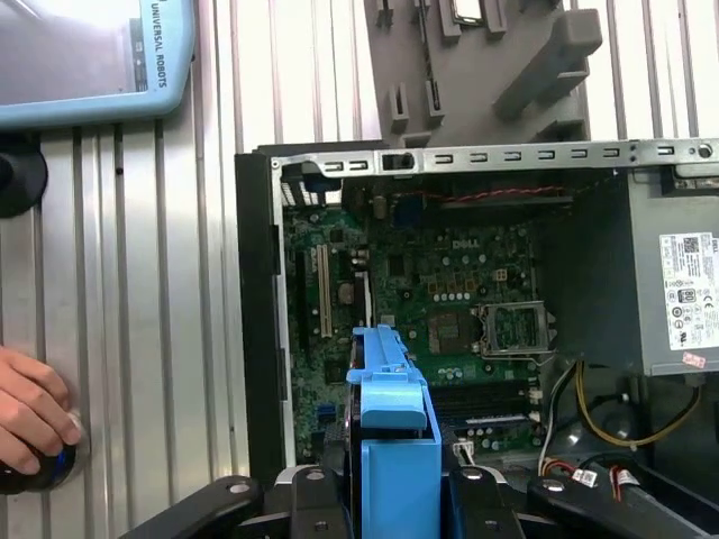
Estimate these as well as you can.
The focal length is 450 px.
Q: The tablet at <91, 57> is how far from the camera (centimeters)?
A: Maybe 41.0 cm.
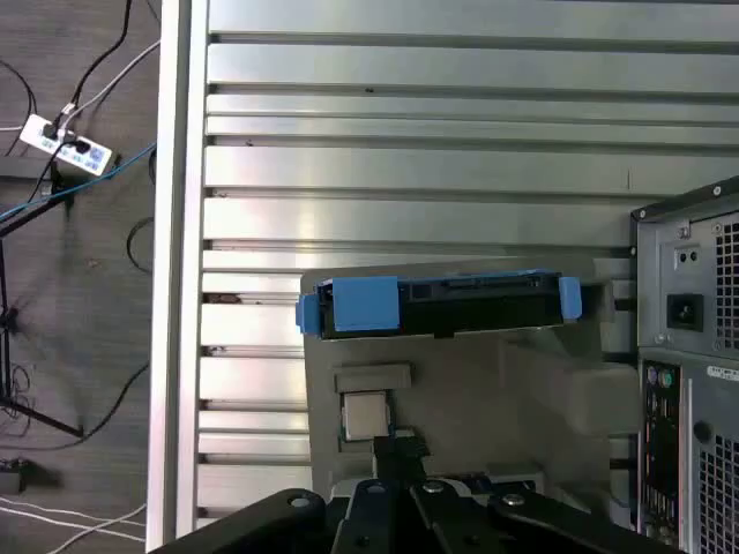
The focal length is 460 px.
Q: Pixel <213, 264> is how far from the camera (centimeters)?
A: Maybe 34.4 cm.
